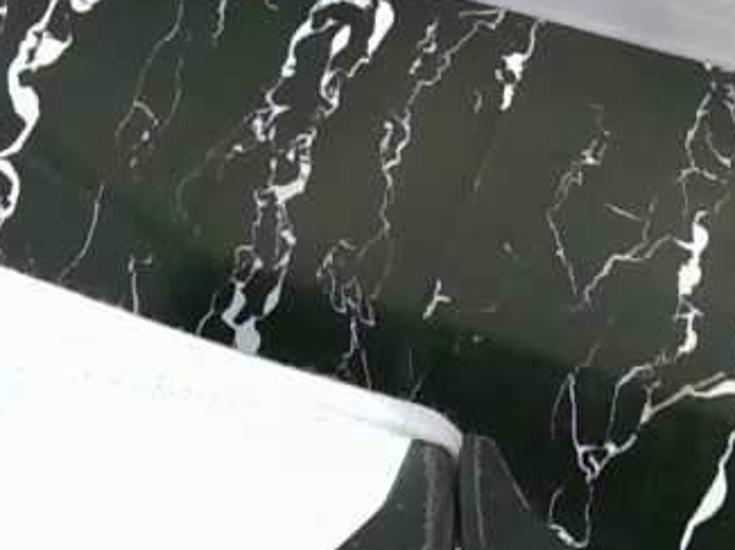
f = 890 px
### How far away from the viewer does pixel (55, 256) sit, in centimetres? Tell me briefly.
Roughly 40.6 cm from the viewpoint.

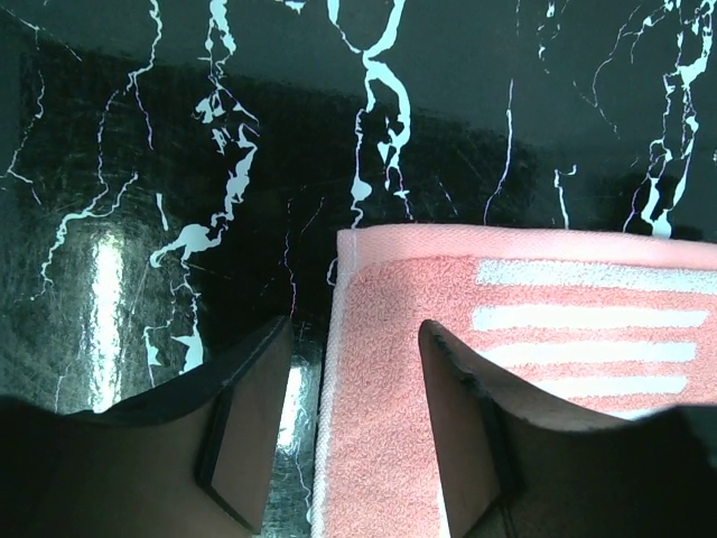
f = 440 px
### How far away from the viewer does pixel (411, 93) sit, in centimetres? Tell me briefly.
Roughly 14.6 cm from the viewpoint.

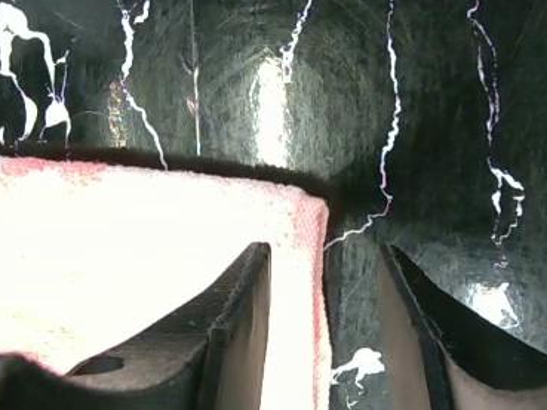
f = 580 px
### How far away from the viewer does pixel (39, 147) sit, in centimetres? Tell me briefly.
Roughly 19.6 cm from the viewpoint.

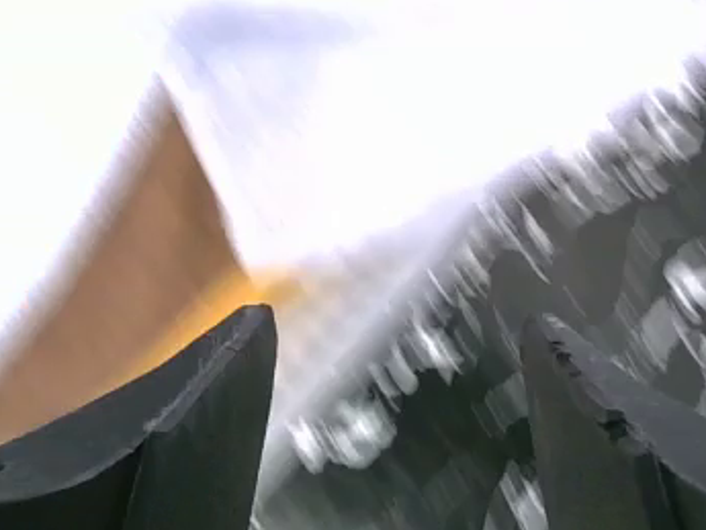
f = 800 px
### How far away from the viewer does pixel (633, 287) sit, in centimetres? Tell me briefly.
Roughly 39.2 cm from the viewpoint.

